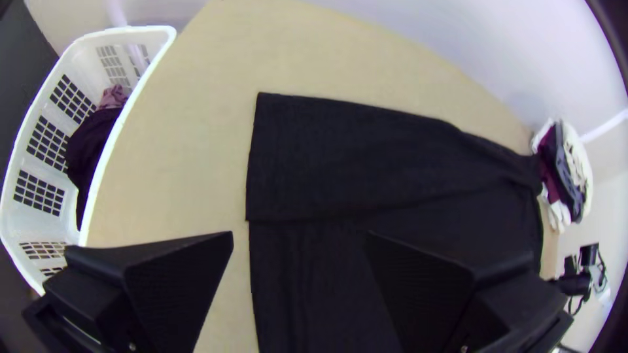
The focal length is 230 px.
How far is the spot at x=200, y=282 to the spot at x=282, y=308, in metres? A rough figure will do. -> About 0.18 metres apart.
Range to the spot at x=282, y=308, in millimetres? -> Roughly 220 millimetres from the viewpoint.
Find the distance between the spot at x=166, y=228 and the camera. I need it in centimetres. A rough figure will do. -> About 22 centimetres.
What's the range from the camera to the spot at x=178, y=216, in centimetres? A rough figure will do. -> Looks like 23 centimetres.
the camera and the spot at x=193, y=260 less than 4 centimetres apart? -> no
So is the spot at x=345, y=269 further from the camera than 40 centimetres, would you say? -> no
